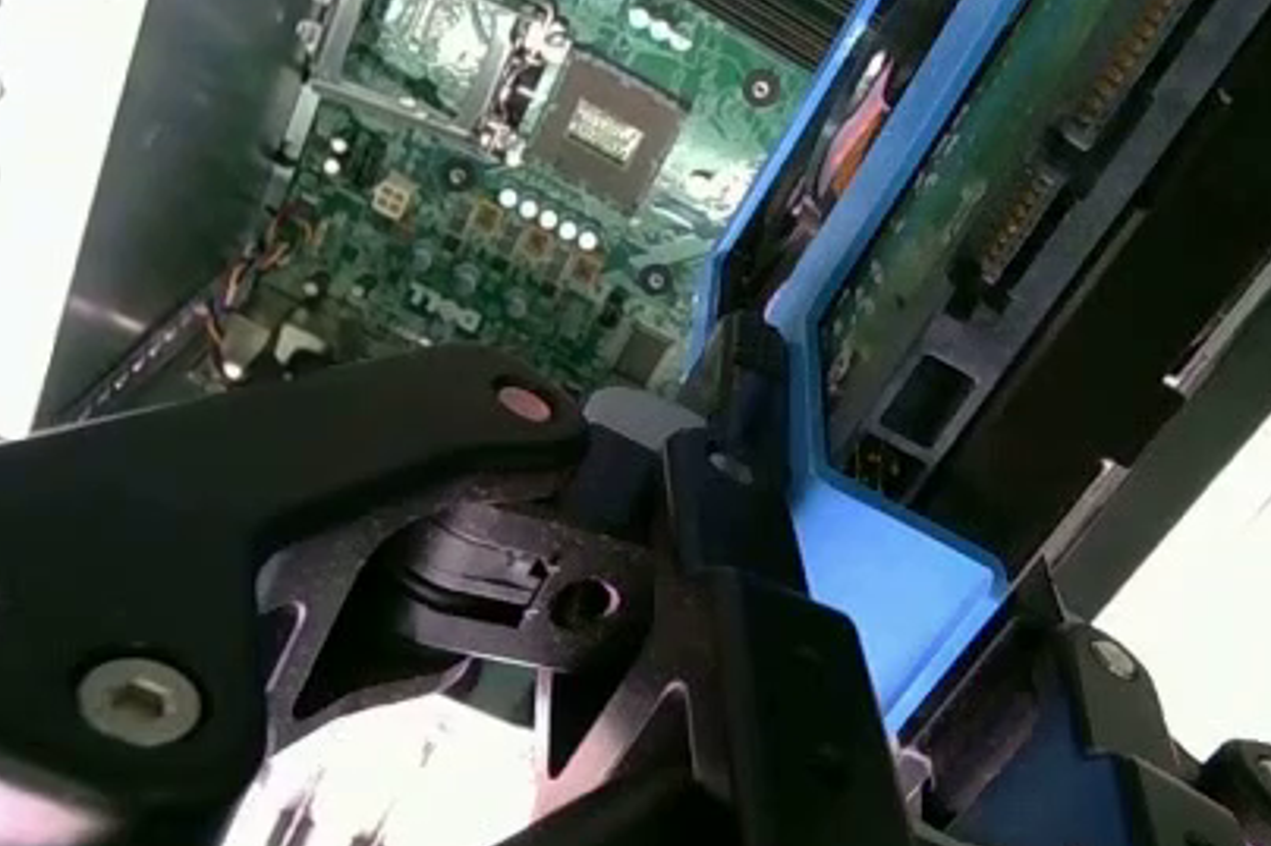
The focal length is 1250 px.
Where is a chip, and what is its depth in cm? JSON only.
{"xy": [608, 130], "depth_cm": 40.6}
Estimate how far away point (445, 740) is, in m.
0.552
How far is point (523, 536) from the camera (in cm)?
10.6
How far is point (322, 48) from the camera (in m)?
0.373
